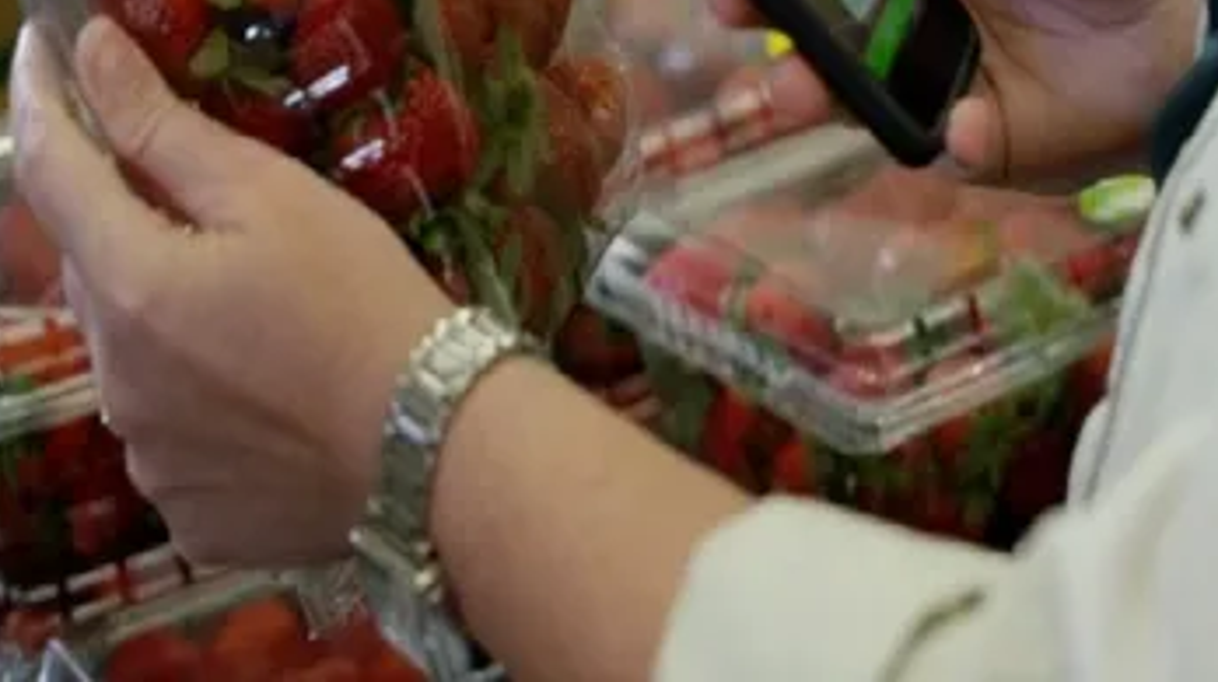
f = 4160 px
### What's the depth to the metal watch band seen at (418, 470)? A rough figure will do. Tell me briefly.
Roughly 0.80m from the viewpoint.

### Sanity check: how long is the metal watch band seen at (418, 470) really? A rough figure will do. Tell me briefly.
0.06m end to end.

